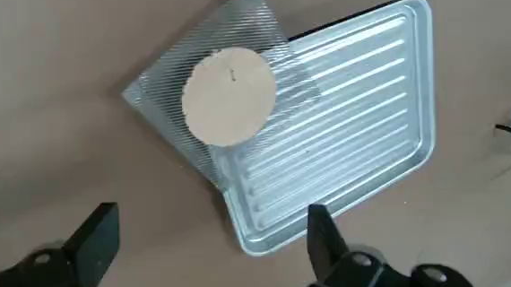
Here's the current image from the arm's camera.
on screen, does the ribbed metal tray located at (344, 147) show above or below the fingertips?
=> In the photo, the ribbed metal tray located at (344, 147) is above the fingertips.
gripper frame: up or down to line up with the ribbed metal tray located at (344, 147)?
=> To aim directly at the ribbed metal tray located at (344, 147), the end effector must shift, in its own frame, down.
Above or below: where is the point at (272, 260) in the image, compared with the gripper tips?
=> In the image, the point at (272, 260) is below the gripper tips.
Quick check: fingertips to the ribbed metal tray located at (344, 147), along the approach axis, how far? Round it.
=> The ribbed metal tray located at (344, 147) is 21 centimetres ahead.
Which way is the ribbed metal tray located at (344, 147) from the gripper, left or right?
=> Right!
